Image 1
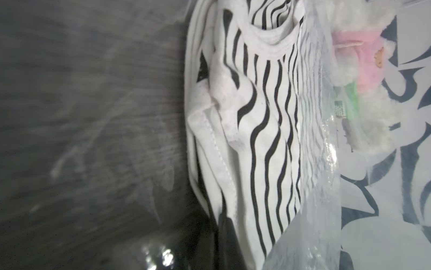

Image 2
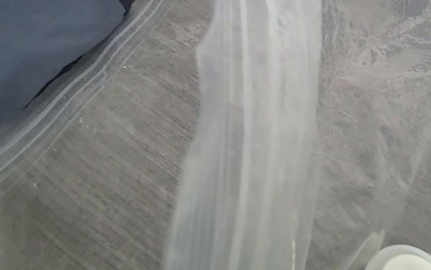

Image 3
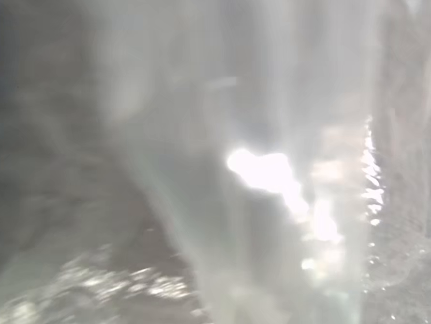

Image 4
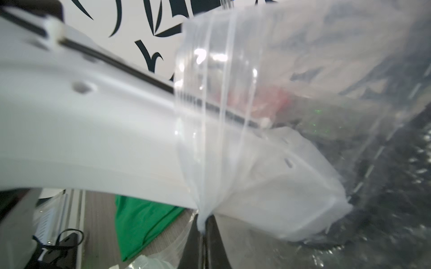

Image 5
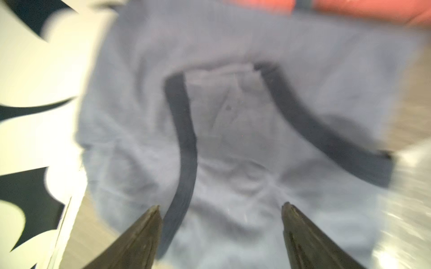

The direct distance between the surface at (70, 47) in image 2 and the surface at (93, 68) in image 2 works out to 1.9 centimetres.
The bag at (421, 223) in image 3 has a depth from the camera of 18.4 centimetres.
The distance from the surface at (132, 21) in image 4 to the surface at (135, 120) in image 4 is 55.3 centimetres.
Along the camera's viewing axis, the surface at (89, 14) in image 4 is 41.9 centimetres out.
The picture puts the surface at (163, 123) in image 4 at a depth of 7.1 centimetres.
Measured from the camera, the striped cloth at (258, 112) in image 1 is 10.9 centimetres away.
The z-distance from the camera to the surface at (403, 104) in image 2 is 25.9 centimetres.
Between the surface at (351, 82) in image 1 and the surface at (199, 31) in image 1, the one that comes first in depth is the surface at (199, 31) in image 1.
